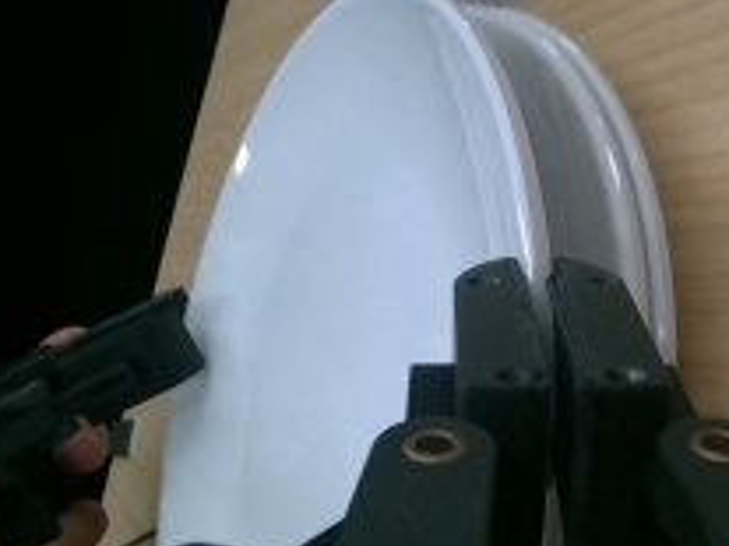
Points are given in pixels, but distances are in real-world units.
Input: Report the point-to-point distance between point 396,280 and point 441,163. Tell me briefly.
Output: Approximately 3.4 cm.
Input: Which is at less depth: point 709,294 or point 68,378? Tell me briefly.
Output: Closer: point 709,294
Input: Point 540,417 is how far from the camera? Tell me briefly.
Output: 7.5 cm or so.
Input: Which one is deeper in the image, point 674,184 or point 396,280? Tell me briefly.
Output: Probably point 396,280.
Input: Point 174,364 — depth? Tell me briefly.
Output: 25.6 cm or so.
